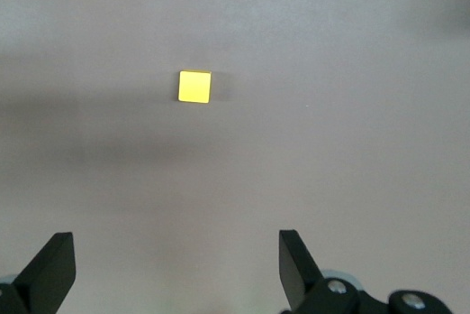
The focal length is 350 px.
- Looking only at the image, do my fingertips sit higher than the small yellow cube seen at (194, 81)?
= no
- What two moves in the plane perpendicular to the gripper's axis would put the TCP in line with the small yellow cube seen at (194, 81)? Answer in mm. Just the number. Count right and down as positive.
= [6, -59]
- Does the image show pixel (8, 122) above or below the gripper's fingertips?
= above
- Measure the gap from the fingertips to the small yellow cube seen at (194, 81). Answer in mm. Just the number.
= 420
